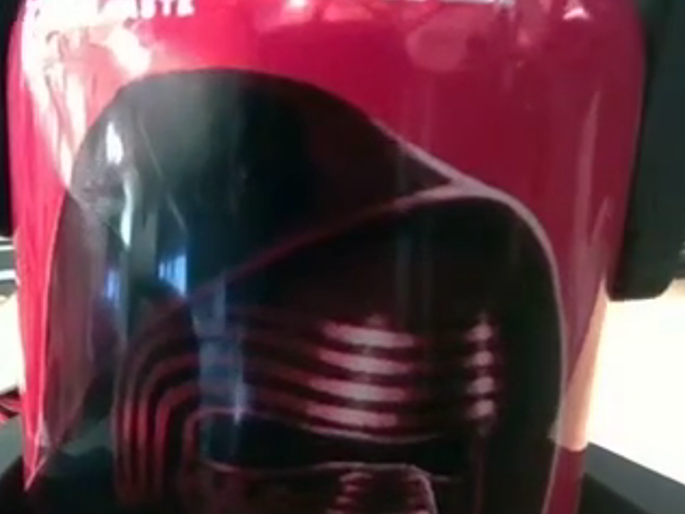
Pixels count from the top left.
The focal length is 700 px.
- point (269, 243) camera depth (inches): 2.5
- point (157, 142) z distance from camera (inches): 2.5
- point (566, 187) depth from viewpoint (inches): 2.7
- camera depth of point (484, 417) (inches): 2.7
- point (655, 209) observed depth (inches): 3.1
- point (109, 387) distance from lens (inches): 2.6
